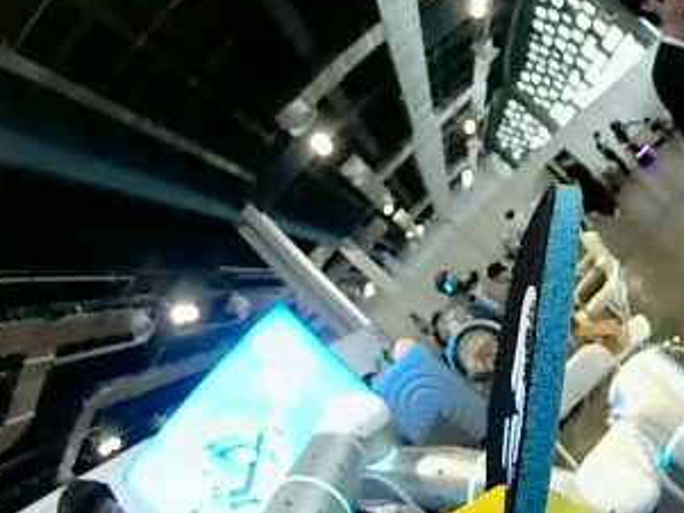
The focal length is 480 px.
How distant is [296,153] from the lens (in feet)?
21.97

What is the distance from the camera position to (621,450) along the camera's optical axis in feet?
1.31

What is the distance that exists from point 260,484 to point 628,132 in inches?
271.00

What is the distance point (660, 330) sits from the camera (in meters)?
2.91

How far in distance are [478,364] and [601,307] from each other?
1.05 m

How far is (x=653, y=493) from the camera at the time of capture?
35.6 cm

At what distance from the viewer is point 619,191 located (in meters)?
6.29

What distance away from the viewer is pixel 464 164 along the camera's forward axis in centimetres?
755.4

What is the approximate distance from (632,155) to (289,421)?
6.47 m

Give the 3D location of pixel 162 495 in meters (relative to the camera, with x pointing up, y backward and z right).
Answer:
(-0.884, -1.677, -0.805)

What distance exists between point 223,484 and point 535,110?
7.28 meters

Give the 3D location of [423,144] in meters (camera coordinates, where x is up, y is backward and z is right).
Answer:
(1.796, -7.459, 1.226)

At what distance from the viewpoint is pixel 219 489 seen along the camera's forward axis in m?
1.71

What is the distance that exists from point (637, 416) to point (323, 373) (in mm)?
1588

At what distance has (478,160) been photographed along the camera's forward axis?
295.88 inches

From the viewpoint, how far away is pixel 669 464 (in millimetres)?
387

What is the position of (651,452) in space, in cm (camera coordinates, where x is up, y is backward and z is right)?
(-20.7, -39.0, 31.0)

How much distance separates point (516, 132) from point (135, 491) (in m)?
7.36
